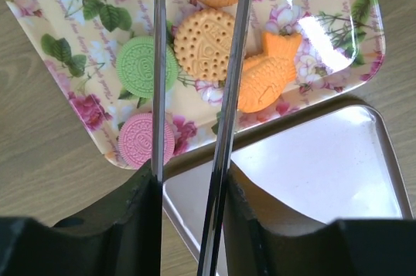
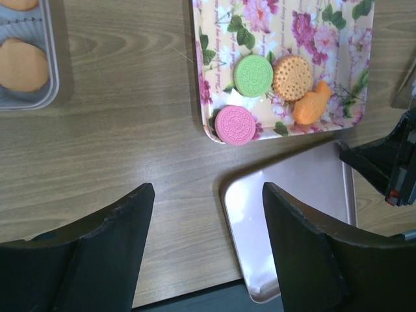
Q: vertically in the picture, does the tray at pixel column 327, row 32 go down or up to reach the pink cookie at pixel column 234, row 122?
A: down
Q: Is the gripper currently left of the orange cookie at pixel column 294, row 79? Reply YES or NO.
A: YES
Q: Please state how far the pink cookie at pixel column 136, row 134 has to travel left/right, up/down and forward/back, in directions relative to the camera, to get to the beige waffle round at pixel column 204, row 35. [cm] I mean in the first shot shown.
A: right by 5.0 centimeters, then up by 6.5 centimeters, then back by 3.4 centimeters
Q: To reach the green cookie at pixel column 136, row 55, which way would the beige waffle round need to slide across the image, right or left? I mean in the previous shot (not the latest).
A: left
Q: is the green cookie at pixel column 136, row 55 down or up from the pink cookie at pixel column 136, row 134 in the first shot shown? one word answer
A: up
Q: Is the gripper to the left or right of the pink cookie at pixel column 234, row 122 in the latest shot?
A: left
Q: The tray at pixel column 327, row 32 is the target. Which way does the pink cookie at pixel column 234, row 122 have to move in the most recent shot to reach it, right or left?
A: right
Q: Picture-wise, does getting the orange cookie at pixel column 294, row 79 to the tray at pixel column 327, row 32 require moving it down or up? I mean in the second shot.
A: up
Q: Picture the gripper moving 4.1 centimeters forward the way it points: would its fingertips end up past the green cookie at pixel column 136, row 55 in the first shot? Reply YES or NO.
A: NO
